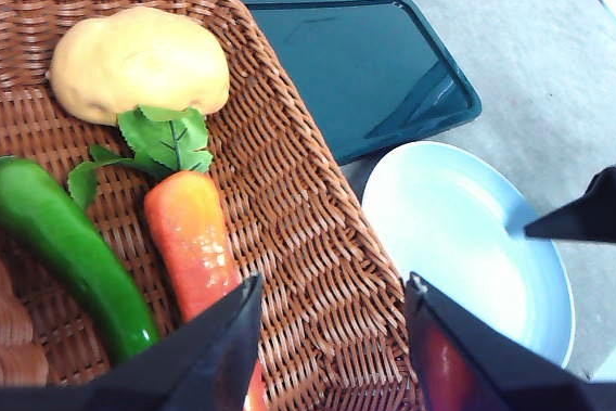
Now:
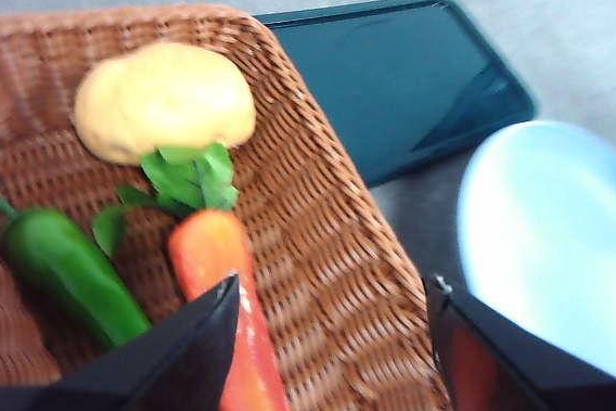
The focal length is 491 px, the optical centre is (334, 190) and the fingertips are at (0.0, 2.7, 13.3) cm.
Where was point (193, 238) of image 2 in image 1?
[172, 195]
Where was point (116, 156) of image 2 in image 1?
[91, 114]
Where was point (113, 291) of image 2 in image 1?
[91, 241]
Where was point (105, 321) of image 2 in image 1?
[84, 270]
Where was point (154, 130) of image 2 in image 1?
[134, 90]
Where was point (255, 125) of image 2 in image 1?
[228, 96]
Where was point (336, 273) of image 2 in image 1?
[303, 239]
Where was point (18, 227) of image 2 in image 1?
out of view
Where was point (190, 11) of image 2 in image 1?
out of view
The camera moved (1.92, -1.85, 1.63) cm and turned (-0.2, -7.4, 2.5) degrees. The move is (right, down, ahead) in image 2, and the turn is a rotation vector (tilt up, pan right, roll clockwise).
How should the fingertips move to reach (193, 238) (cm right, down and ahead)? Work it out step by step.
In image 1: (172, 195)
Lens distortion: small
Corrected for the turn = (172, 195) rotated by (0.2, 7.4, -2.5) degrees = (240, 199)
Disparity in x = 240 - 193 = 47 px
Pixels from centre = 240 - 334 = -94 px
Depth = (focal length * move right - pixels from centre * move ahead) / disparity = (491 * 1.92 - (-94) * 1.63) / 47 = (942.72 - (-153.22)) / 47 = 1095.94 / 47 = 23.3 cm
Right of the camera = (x - centre x) * depth / focal length = (193 - 334) * 23.3 / 491 = -6.7 cm
Down from the camera = (y - centre y) * depth / focal length = (238 - 190) * 23.3 / 491 = 2.3 cm
Offset = (right, down, depth) - fingertips = (-6.7, 2.3, 23.3) - (0.0, 2.7, 13.3) = (-6.7, -0.4, 10.0) cm
Between the fingers? no
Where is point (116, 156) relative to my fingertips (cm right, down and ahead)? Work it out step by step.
In image 1: (91, 114)
Lens distortion: small
Corrected for the turn = (91, 114) rotated by (0.2, 7.4, -2.5) degrees = (163, 125)
Disparity in x = 163 - 116 = 47 px
Pixels from centre = 163 - 334 = -171 px
Depth = (focal length * move right - pixels from centre * move ahead) / disparity = (491 * 1.92 - (-171) * 1.63) / 47 = (942.72 - (-278.73)) / 47 = 1221.45 / 47 = 26.0 cm
Right of the camera = (x - centre x) * depth / focal length = (116 - 334) * 26.0 / 491 = -11.5 cm
Down from the camera = (y - centre y) * depth / focal length = (156 - 190) * 26.0 / 491 = -1.8 cm
Offset = (right, down, depth) - fingertips = (-11.5, -1.8, 26.0) - (0.0, 2.7, 13.3) = (-11.5, -4.5, 12.7) cm
Between the fingers? no
